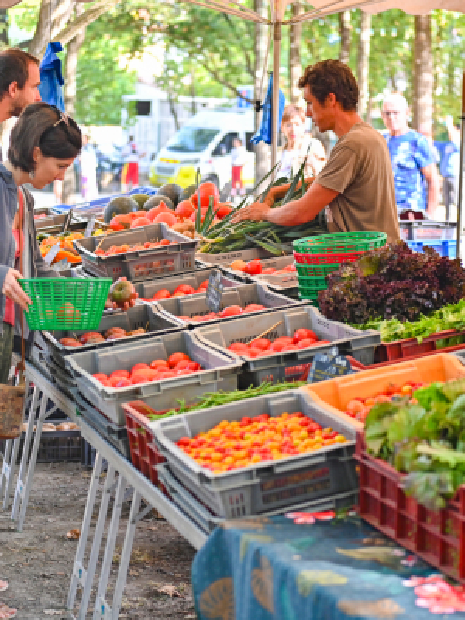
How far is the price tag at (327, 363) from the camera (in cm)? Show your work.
Edge pixels: (307, 378), (352, 366)
Physical size ≈ 15.6 cm
Apparent size = √((352 - 307)² + (378 - 366)²) = 47 px
Focal length ≈ 1000 px
Distance = focal length · physical size / apparent size = 1000 · 15.6 / 47 = 331.9 cm
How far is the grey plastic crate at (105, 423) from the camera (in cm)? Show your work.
Edge pixels: (75, 388), (129, 459)
Physical size ≈ 31.7 cm
Apparent size = √((129 - 75)² + (459 - 388)²) = 89 px
Distance = focal length · physical size / apparent size = 1000 · 31.7 / 89 = 356.2 cm
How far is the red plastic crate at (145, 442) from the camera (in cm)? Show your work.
Edge pixels: (141, 400), (162, 492)
Physical size ≈ 30.0 cm
Apparent size = √((162 - 141)² + (492 - 400)²) = 94 px
Distance = focal length · physical size / apparent size = 1000 · 30.0 / 94 = 319.1 cm
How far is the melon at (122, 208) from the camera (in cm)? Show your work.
Edge pixels: (103, 217), (137, 202)
Physical size ≈ 26.8 cm
Apparent size = √((137 - 103)² + (217 - 202)²) = 37 px
Distance = focal length · physical size / apparent size = 1000 · 26.8 / 37 = 724.3 cm
